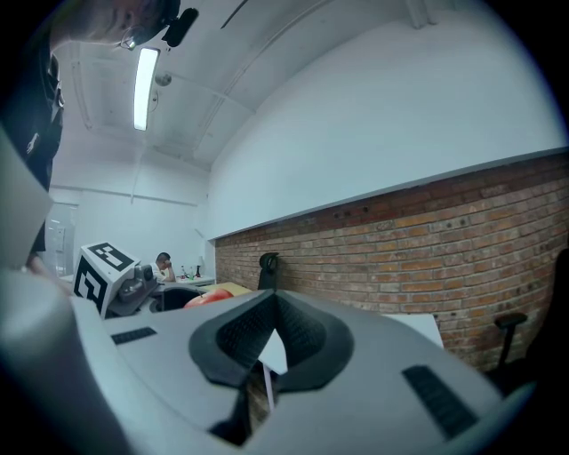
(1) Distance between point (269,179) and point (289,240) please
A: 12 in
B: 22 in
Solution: B: 22 in
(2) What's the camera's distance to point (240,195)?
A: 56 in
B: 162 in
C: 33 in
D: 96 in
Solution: A: 56 in
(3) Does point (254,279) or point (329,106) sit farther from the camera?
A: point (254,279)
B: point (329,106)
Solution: A: point (254,279)
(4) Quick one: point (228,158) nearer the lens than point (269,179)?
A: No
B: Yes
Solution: A: No
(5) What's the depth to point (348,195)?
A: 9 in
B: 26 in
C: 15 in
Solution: B: 26 in
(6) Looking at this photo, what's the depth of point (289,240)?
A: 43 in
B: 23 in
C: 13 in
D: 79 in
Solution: A: 43 in
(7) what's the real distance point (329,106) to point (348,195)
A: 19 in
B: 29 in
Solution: B: 29 in
